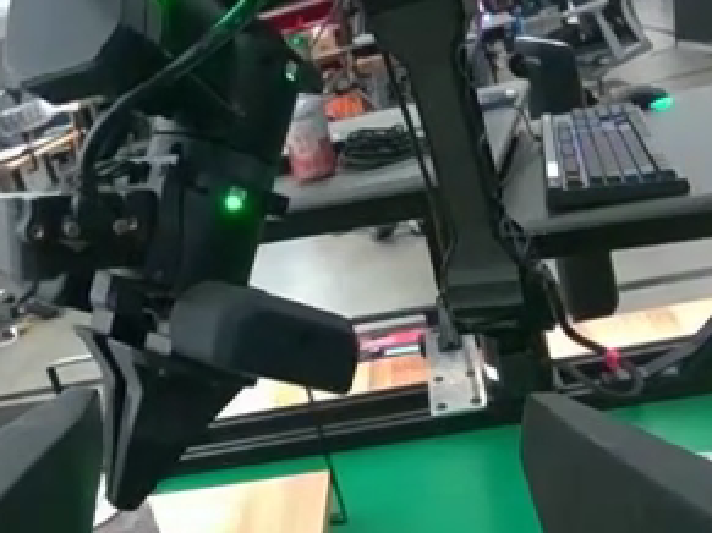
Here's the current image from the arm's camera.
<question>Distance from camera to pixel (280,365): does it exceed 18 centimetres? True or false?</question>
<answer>true</answer>
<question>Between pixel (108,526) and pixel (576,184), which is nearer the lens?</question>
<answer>pixel (108,526)</answer>
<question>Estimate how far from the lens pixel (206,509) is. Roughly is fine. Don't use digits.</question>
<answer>sixty-one centimetres</answer>
